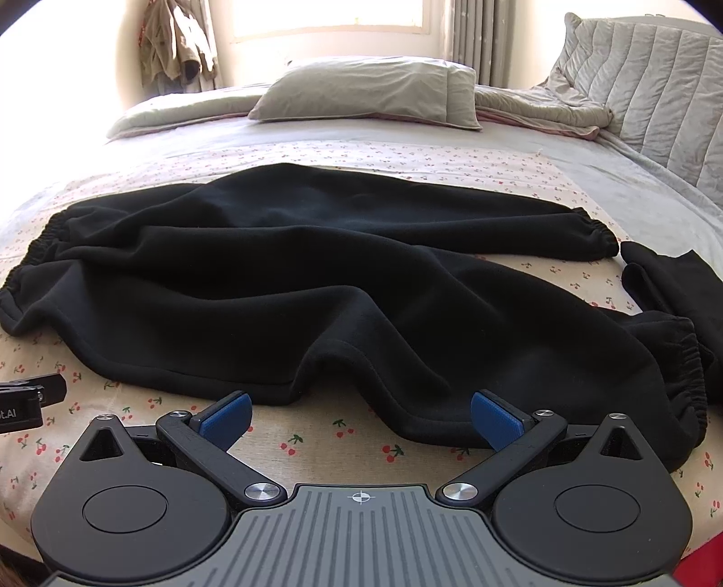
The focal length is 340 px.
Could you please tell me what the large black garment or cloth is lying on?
It is lying on a bed with a pale sheet patterned with small red prints.
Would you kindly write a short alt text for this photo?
A robot gripper with blue-tipped fingers faces black fabric spread across a bed in a bright room.
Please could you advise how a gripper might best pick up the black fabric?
Pinch a raised fold and lift gently.
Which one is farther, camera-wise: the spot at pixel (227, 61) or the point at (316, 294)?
The spot at pixel (227, 61)
